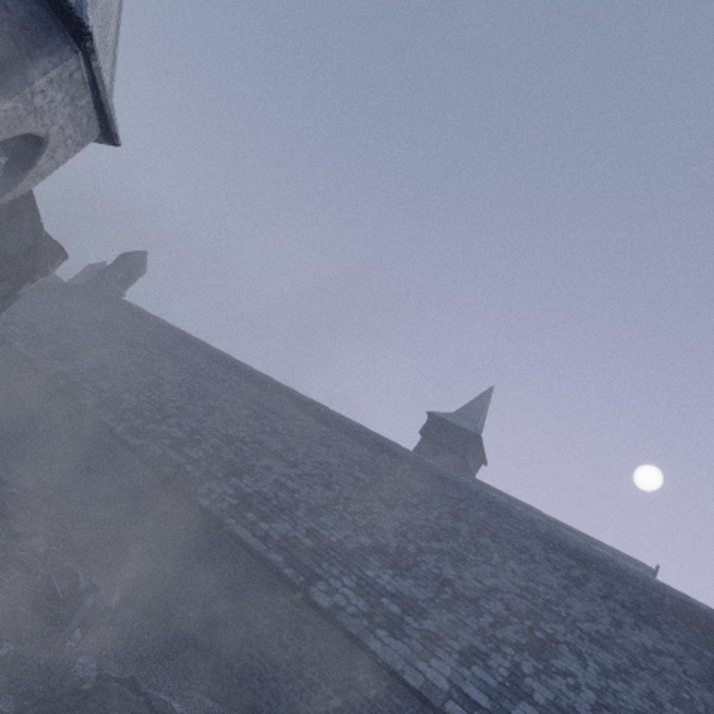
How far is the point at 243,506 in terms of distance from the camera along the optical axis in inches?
545

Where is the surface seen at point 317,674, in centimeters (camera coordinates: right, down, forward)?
(-84, 692, 987)

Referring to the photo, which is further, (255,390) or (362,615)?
(255,390)

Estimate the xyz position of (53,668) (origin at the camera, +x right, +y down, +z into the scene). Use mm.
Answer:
(-4288, 4453, 6722)

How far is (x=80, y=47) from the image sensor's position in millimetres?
7839

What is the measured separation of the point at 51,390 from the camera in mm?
19723

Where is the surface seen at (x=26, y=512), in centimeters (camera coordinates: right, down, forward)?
(-770, 372, 1149)

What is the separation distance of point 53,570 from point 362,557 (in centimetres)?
702

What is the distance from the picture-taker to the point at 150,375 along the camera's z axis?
22.5 metres

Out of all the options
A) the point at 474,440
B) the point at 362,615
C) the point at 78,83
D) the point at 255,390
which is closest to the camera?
the point at 78,83

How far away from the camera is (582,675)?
981 centimetres

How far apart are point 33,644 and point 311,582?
566cm

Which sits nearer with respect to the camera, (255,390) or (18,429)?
(18,429)

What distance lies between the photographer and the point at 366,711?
9.09 m

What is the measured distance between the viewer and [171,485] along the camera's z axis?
47.1 ft

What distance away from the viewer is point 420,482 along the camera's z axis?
17.6 metres

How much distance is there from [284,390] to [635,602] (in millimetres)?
17177

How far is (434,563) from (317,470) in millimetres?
5631

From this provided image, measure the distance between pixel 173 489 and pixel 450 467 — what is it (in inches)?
794

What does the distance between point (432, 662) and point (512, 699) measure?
1724mm

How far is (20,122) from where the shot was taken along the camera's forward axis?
7.94 m

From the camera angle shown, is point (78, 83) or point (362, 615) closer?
point (78, 83)

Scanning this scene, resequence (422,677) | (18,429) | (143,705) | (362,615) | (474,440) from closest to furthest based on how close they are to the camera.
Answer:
(143,705)
(422,677)
(362,615)
(18,429)
(474,440)
